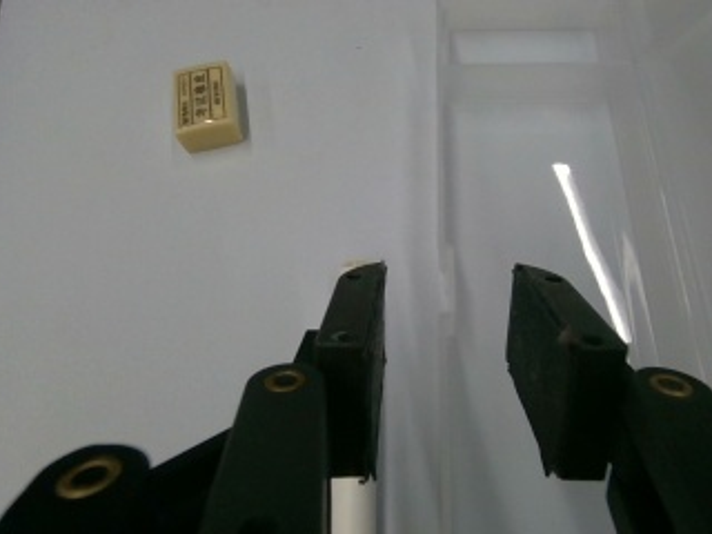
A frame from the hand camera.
The small beige eraser at (205, 105) vs the spot at pixel (488, 455): is the first one farther from the camera? (Y/N)

Y.

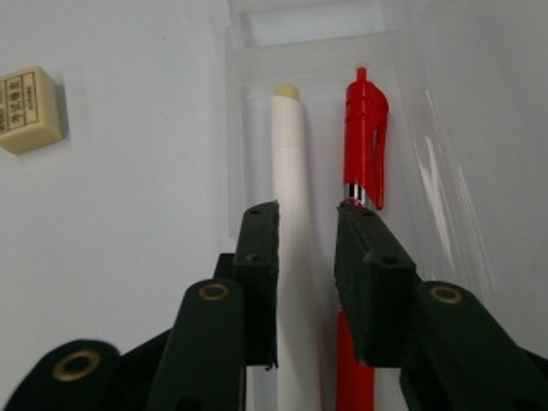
The red pen at (365, 141) vs the spot at pixel (379, 38): is the first one farther from the camera? (Y/N)

N.

